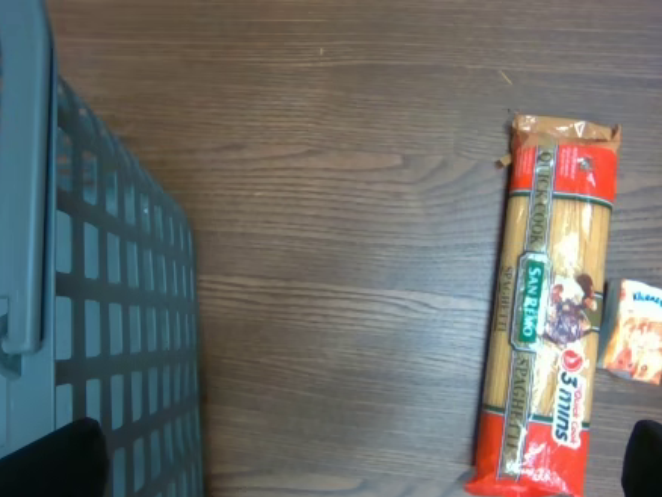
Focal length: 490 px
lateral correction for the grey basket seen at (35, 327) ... left
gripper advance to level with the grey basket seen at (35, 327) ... 6.9 centimetres
